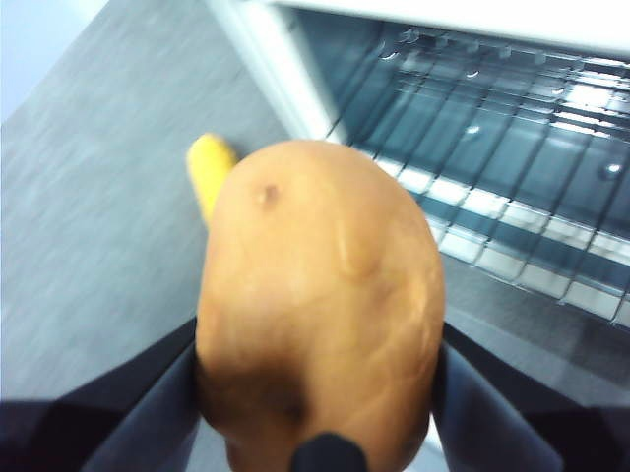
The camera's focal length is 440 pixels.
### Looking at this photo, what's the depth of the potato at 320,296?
8.4 centimeters

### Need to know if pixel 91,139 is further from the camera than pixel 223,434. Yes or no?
yes

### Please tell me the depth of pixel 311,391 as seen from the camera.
8.4 centimeters

